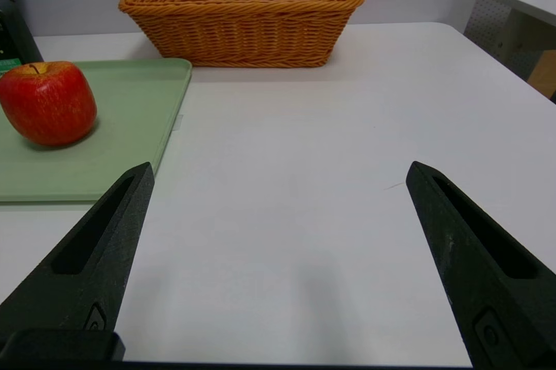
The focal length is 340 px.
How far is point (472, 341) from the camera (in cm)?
7.9
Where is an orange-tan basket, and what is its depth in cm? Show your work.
Pixel: (240, 32)
Opposite edges: (144, 34), (341, 34)
Apparent size = 341 - 144 = 197 px
Real size: about 24.2 cm
Distance = focal length * real size / apparent size = 340 * 24.2 / 197 = 41.8 cm
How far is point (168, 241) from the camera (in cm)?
23.5
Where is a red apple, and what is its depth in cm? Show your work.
Pixel: (47, 103)
Opposite edges: (29, 63), (69, 144)
Apparent size = sqrt((69 - 29)^2 + (144 - 63)^2) = 90 px
Real size: about 8.0 cm
Distance = focal length * real size / apparent size = 340 * 8.0 / 90 = 30.2 cm
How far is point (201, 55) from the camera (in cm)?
44.2
